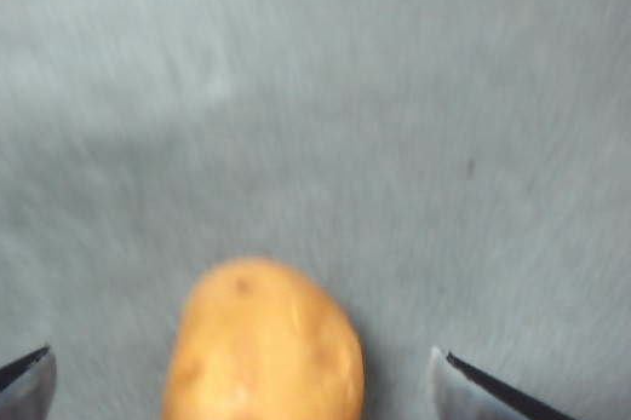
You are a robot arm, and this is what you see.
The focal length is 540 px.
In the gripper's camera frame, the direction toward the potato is down.
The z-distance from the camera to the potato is 0.151 m.
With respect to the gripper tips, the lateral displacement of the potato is 0.003 m right.
